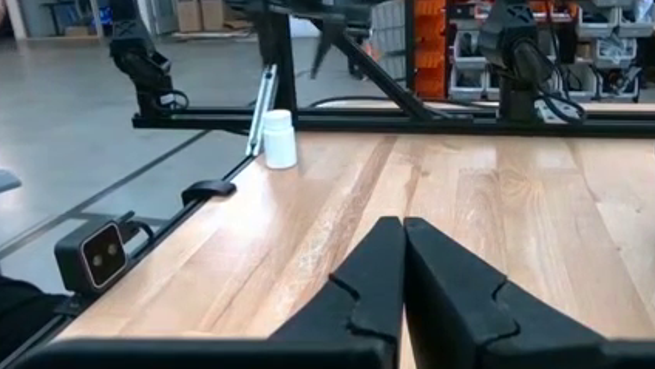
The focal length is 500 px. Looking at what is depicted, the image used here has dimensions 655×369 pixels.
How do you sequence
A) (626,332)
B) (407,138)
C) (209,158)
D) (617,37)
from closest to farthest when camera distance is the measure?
(626,332) → (407,138) → (617,37) → (209,158)

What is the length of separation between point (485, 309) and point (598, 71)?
7.573 feet

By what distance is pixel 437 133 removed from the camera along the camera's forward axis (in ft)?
2.369

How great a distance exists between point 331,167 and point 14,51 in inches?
228.93

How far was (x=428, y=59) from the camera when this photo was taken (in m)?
2.266

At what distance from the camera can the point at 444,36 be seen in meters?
2.168

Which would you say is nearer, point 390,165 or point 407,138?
point 390,165

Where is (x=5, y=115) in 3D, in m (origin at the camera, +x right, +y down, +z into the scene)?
(-2.574, -0.563, 4.069)

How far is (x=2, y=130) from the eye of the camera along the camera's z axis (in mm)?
3740

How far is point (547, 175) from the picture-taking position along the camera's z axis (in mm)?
563

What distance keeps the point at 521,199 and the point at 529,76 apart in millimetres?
235

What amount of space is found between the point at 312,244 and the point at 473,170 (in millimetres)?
236

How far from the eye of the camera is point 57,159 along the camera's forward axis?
3.112 m

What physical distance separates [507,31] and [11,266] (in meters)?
2.152

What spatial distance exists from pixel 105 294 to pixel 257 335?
144mm

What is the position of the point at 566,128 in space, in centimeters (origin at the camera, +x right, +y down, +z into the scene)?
(32.9, -7.7, 66.9)

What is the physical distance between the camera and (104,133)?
3.527m

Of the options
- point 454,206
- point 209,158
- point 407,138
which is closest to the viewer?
point 454,206

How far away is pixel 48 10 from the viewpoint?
4.625 metres

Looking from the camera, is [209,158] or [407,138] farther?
[209,158]

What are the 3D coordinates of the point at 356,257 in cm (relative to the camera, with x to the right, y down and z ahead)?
(0.5, 1.2, 8.5)

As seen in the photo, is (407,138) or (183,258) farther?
(407,138)

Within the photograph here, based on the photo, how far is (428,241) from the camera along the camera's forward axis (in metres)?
0.091
